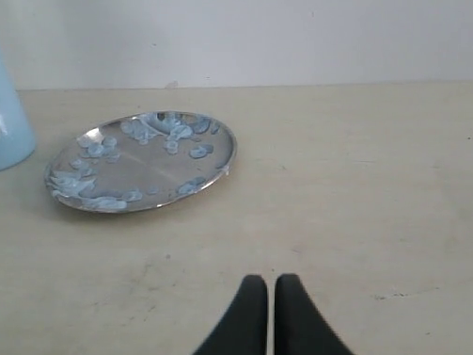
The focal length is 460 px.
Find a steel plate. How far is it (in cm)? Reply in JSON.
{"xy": [142, 161], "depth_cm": 51.3}
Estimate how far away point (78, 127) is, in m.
0.60
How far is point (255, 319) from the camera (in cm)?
9.1
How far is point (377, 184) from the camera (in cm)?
45.5
